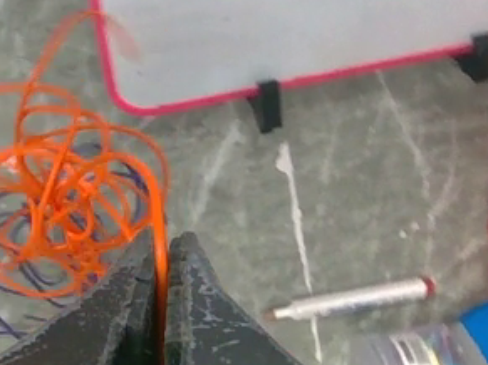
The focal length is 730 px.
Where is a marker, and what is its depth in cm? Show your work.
Pixel: (411, 290)
Edges: (265, 314), (435, 286)
Size in the image = √((435 − 265)² + (314 − 286)²) = 172 px
Actual size ≈ 11.1 cm
Depth = focal length × actual size ÷ size in the image = 730 × 11.1 ÷ 172 = 47.1 cm
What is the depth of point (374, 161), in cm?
49.3
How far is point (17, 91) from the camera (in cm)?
47.7
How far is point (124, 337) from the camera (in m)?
0.088
